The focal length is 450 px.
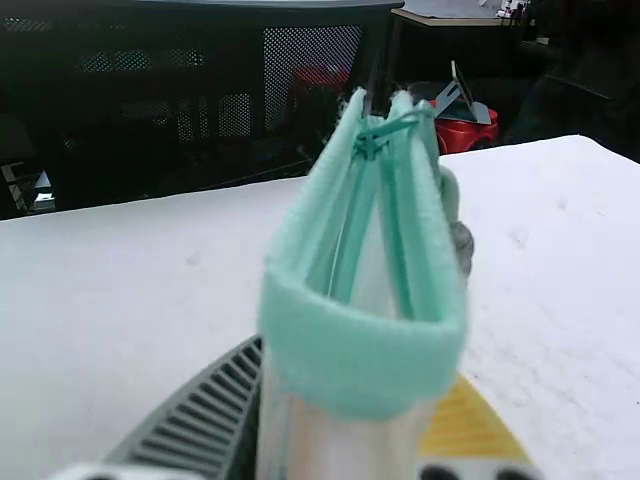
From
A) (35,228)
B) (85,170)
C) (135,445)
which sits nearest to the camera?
(135,445)

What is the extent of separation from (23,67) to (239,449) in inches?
21.98

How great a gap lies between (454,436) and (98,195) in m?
0.686

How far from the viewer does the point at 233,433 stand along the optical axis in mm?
91

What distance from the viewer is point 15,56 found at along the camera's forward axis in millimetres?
479

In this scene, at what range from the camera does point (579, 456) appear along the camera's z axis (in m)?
0.275

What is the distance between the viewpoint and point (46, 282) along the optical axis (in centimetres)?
35.8

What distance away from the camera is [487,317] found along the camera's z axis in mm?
369

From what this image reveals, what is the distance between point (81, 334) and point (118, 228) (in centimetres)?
12.6

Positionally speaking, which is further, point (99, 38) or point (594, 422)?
point (99, 38)

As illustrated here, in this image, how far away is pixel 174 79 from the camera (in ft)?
1.905

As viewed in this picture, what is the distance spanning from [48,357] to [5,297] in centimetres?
8.0

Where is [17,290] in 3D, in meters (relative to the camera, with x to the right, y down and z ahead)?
(-0.235, 0.038, 0.350)

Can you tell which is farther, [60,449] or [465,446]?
[60,449]

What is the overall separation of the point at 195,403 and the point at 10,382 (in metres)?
0.260

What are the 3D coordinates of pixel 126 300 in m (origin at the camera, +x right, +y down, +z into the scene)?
(-0.149, 0.045, 0.345)

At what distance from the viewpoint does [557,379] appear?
323 mm

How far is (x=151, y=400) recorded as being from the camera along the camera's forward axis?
278 mm

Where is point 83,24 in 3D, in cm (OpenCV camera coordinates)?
(-25.3, -23.1, 48.1)

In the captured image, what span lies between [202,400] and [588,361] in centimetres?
33.6

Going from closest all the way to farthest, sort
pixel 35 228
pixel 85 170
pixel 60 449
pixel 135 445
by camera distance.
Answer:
pixel 135 445
pixel 60 449
pixel 35 228
pixel 85 170

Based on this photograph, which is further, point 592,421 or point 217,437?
point 592,421

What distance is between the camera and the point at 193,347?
1.021 ft
